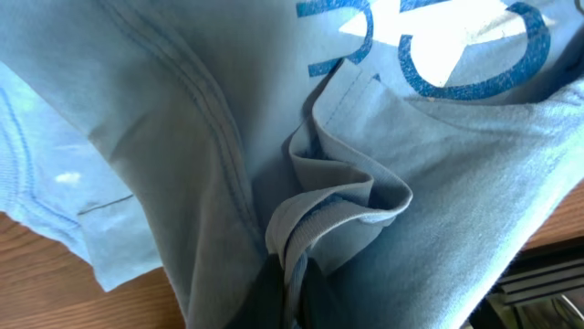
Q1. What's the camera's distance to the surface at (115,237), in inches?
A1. 7.3 inches

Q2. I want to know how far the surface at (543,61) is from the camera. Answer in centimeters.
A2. 15.3 centimeters

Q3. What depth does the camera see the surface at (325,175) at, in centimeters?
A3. 13.7 centimeters

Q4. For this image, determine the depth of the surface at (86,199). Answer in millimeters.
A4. 170 millimeters

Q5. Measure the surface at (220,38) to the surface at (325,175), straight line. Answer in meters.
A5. 0.076 meters

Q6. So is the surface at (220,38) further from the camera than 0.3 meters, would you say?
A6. no

